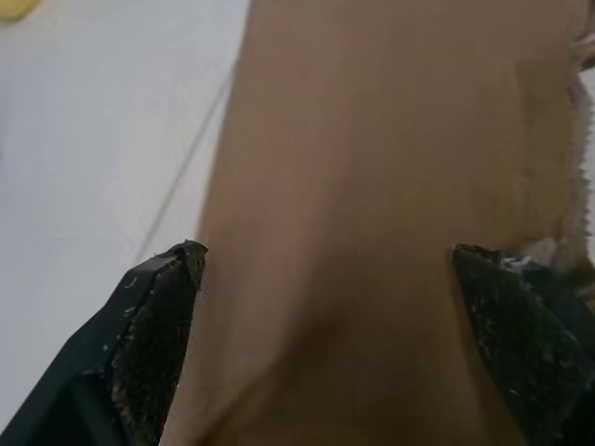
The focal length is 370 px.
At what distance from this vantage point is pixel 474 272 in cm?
8.9

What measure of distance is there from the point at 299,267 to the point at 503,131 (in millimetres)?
71

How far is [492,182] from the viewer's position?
0.105 meters

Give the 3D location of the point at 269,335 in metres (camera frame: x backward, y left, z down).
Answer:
(-0.098, 0.007, 0.030)

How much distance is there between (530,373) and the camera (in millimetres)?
68

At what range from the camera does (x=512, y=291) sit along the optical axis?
73 mm

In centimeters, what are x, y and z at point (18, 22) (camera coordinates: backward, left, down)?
(-40.8, 31.0, -22.7)

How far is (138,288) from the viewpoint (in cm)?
7.1

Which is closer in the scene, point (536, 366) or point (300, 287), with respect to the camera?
point (536, 366)

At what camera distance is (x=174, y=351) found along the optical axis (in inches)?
3.09

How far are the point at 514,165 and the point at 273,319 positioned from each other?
0.263 ft

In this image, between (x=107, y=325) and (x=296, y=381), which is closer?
(x=107, y=325)

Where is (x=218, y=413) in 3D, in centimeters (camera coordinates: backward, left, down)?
(-9.1, 1.9, 4.7)

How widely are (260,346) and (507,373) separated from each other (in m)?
0.057

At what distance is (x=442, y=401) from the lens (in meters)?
0.085

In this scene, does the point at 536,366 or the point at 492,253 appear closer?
the point at 536,366

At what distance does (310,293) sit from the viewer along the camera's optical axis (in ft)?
0.332

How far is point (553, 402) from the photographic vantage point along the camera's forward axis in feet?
0.204

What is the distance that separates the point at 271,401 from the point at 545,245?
0.261 feet

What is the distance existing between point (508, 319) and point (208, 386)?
0.072 metres
